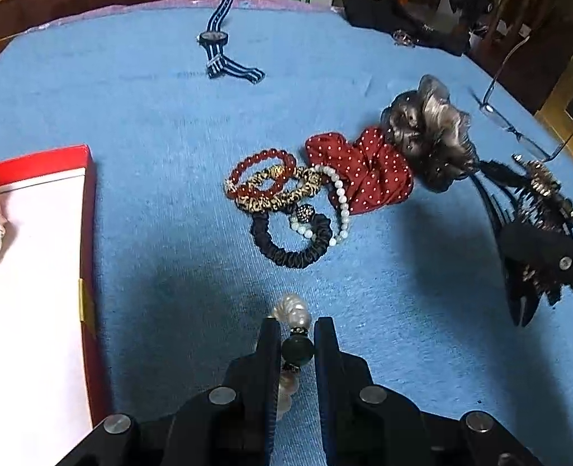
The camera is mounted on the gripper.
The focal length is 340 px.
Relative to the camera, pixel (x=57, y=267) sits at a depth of 7.4 inches.
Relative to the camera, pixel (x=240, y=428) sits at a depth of 2.7 inches.
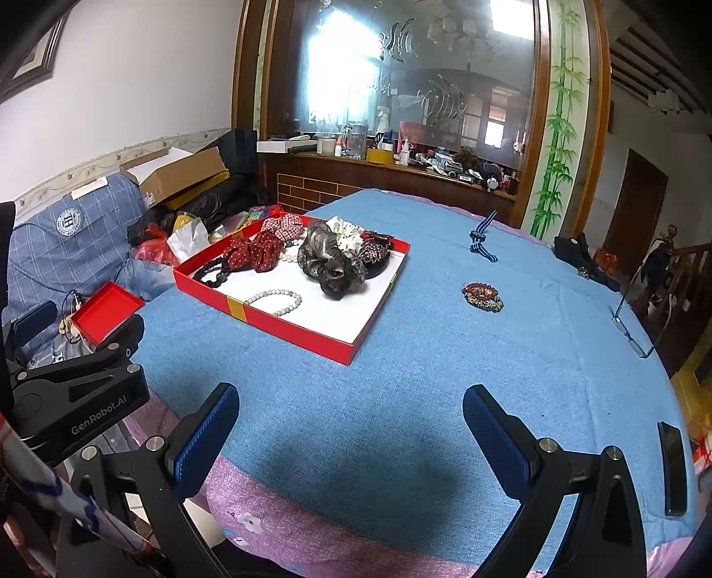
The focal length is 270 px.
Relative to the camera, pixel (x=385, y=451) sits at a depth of 7.6 inches.
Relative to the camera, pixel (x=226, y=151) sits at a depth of 45.4 inches.
